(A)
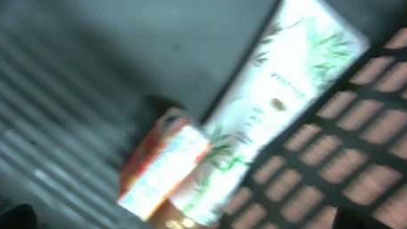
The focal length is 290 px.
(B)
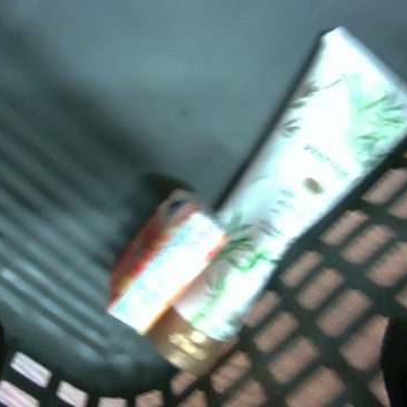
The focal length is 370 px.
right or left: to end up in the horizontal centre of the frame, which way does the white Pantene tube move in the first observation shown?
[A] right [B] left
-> B
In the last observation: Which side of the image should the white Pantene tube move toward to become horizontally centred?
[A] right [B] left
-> B
